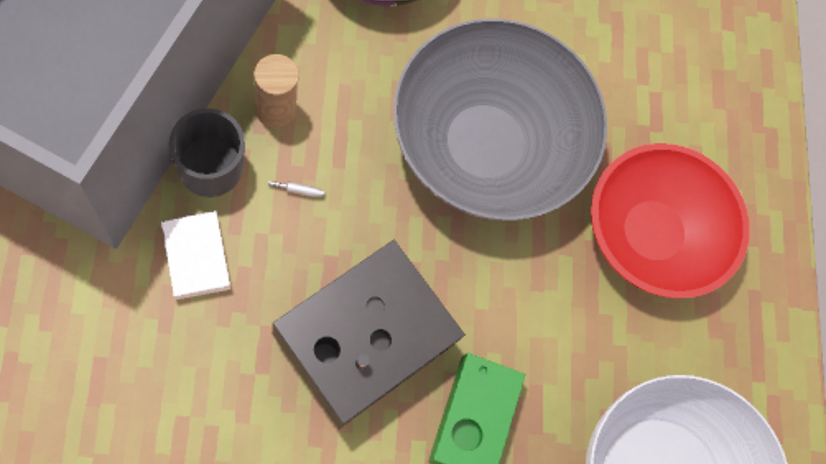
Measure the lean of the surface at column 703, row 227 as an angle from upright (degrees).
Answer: approx. 56°
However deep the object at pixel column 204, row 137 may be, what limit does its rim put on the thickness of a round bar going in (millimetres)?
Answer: approx. 44 mm
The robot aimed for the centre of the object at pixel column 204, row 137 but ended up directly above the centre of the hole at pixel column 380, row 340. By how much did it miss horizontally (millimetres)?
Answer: approx. 174 mm
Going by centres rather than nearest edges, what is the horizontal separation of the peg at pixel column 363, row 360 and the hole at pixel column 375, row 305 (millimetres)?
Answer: approx. 39 mm
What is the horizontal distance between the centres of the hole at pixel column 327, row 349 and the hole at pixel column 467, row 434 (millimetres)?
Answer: approx. 105 mm
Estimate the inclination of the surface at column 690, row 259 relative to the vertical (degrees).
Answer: approx. 57°
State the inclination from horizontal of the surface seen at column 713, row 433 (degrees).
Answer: approx. 51°
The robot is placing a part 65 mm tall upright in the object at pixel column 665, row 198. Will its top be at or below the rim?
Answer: no
